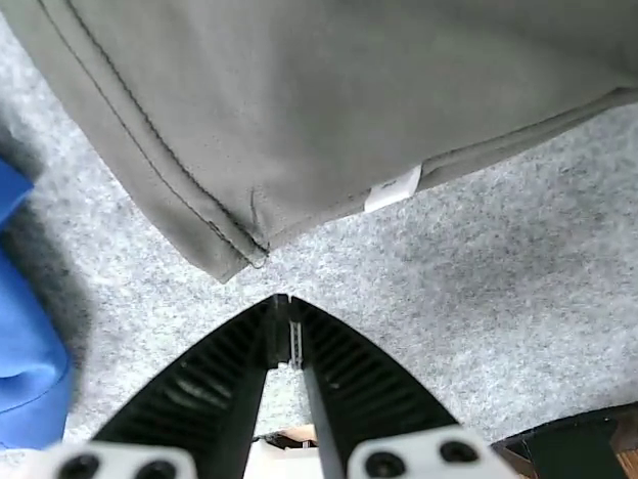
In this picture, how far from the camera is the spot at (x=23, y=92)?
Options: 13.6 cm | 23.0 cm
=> 13.6 cm
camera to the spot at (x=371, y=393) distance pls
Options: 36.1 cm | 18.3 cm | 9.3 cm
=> 9.3 cm
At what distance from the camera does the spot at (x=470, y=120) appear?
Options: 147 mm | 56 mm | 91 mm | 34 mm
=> 147 mm
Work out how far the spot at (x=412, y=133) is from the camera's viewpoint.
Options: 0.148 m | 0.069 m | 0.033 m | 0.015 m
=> 0.148 m
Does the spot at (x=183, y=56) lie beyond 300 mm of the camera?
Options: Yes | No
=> No
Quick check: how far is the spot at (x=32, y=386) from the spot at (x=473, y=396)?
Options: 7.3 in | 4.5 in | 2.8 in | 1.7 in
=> 7.3 in
